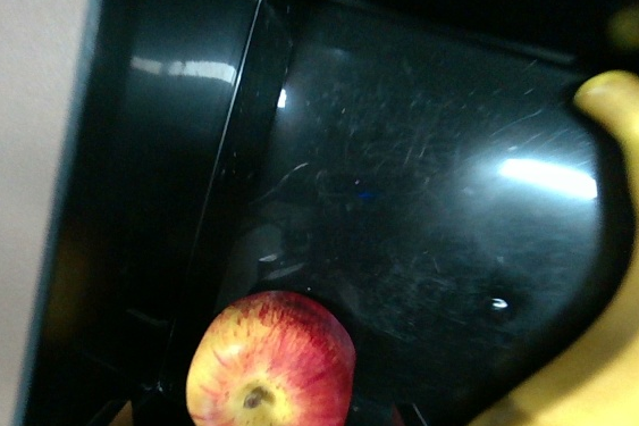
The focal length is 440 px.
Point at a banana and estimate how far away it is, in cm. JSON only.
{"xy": [577, 417], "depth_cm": 16.6}
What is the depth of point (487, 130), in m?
0.193
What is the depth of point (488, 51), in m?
0.188
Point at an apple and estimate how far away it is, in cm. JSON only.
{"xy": [271, 367], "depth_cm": 16.2}
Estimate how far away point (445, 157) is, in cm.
19.8
